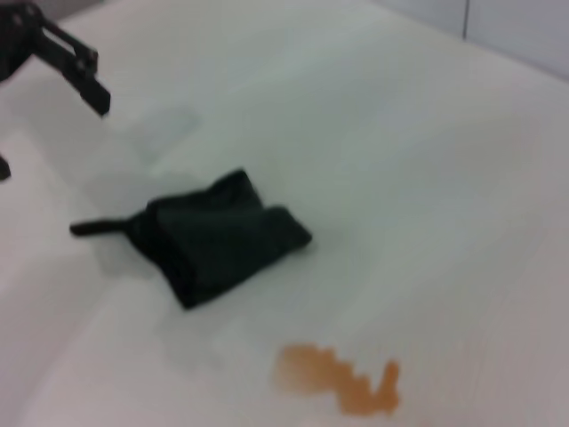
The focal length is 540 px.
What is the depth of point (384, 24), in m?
0.57
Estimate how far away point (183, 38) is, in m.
0.60
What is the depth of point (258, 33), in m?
0.59
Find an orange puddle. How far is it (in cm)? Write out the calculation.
Pixel: (307, 369)
Endpoints: (274, 368), (397, 393)
Apparent size = √((397 − 274)² + (393 − 368)²) = 126 px
True size ≈ 7.0 cm
Depth = focal length × true size / apparent size = 540 × 7.0 / 126 = 30.0 cm
